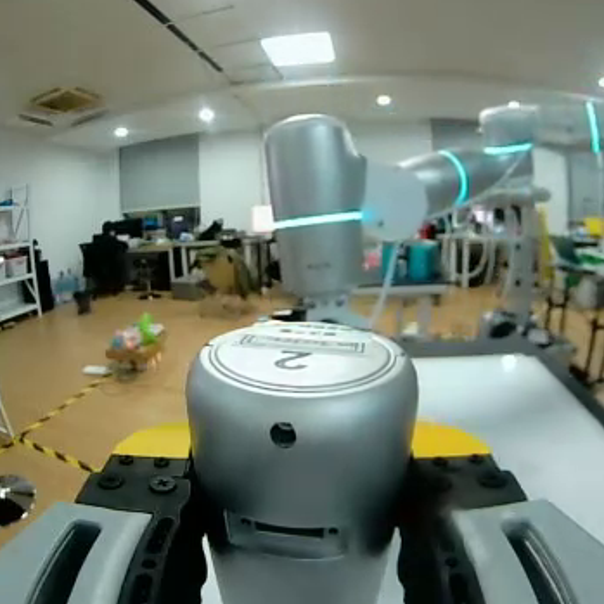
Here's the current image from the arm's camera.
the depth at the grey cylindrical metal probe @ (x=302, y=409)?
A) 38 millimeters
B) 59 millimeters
B
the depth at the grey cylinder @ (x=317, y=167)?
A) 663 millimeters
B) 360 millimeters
B
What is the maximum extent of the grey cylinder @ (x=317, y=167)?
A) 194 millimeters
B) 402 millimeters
A
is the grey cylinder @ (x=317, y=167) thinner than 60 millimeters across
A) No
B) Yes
A
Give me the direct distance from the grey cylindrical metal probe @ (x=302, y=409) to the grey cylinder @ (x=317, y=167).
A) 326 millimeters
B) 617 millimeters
A
